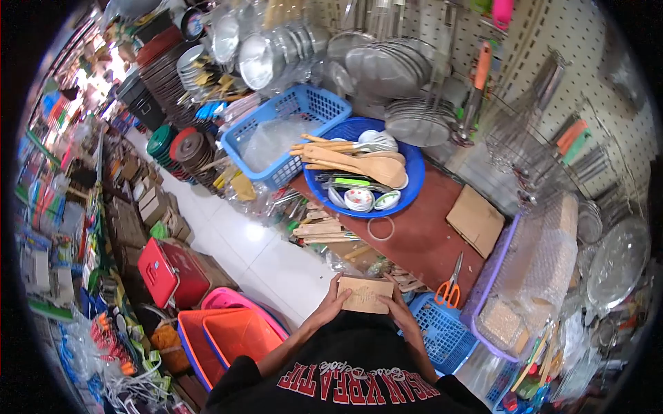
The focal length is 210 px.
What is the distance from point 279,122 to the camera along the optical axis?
75.7cm

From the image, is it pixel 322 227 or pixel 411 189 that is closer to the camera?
pixel 411 189

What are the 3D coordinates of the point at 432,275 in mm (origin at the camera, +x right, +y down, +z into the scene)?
(292, 211, 600)

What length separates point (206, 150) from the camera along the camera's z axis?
1.075 meters

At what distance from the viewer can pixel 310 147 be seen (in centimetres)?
55.9

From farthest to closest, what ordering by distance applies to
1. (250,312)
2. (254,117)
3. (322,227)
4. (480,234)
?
1. (250,312)
2. (322,227)
3. (254,117)
4. (480,234)

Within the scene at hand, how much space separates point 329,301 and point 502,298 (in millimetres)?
444

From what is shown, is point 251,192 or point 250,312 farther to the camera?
point 250,312

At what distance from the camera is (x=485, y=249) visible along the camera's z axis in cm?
57.1

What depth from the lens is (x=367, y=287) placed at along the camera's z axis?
19.02 inches

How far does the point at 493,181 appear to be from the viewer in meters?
0.616

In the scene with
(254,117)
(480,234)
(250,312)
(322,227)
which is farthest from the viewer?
(250,312)

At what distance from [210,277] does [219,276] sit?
4.97 inches

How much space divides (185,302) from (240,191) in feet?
2.410

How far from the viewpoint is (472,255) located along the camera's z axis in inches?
23.74

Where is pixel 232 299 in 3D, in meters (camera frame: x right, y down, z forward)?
(-0.665, 0.563, 1.111)

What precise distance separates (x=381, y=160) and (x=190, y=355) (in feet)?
3.657

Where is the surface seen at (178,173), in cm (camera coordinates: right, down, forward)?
(-138.9, -30.3, 142.1)

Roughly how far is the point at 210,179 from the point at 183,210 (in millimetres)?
815

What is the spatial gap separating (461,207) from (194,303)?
144.4 centimetres

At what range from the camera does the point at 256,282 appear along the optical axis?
4.721 ft

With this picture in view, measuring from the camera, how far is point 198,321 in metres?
0.768
